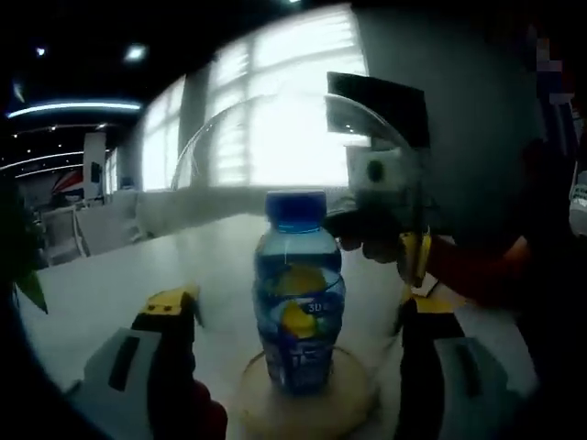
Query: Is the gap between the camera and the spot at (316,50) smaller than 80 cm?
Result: nope
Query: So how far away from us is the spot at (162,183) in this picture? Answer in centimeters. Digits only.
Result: 258.3
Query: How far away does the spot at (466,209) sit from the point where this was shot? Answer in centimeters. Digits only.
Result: 85.2
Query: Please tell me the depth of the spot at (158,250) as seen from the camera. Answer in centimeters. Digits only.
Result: 61.0
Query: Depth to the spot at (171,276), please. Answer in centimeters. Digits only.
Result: 43.5
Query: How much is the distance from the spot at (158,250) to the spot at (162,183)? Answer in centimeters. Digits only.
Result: 265.0
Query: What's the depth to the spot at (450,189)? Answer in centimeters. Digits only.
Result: 90.8
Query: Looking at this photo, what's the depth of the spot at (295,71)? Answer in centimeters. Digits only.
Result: 135.8
